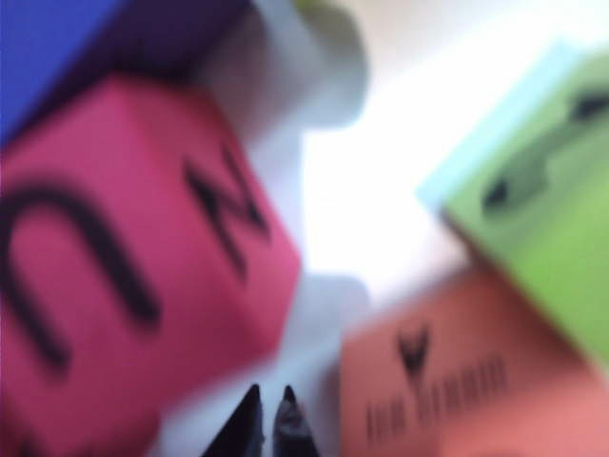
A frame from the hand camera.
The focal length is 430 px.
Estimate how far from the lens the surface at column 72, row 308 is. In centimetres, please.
approx. 7.5 cm
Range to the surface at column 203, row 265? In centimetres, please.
approx. 7.2 cm
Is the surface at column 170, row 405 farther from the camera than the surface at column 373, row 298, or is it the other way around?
the surface at column 373, row 298
